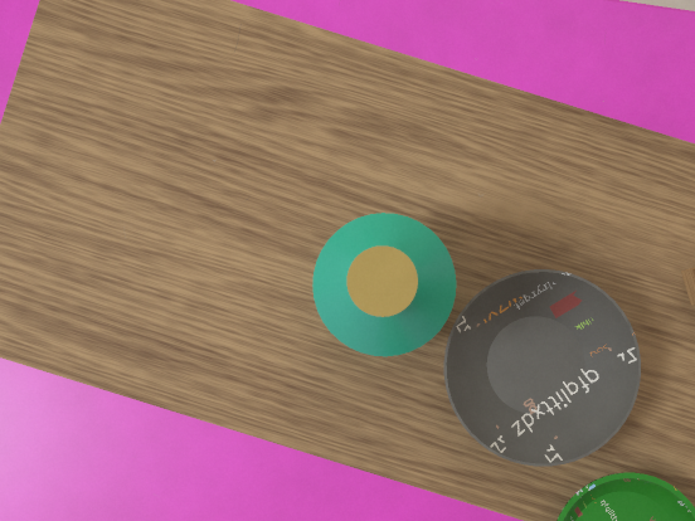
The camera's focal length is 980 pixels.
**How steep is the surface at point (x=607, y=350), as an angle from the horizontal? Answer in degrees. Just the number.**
45

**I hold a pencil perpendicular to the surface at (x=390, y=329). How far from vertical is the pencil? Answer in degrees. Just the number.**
55

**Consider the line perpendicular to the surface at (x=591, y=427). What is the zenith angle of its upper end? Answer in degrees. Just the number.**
48

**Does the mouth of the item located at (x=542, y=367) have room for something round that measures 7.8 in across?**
No.

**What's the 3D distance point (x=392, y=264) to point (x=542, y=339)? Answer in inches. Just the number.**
6.6

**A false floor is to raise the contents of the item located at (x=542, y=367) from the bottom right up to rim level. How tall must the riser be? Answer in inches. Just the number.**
1.0

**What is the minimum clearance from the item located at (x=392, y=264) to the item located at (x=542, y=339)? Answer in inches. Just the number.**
0.3

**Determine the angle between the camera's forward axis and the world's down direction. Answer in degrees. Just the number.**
5

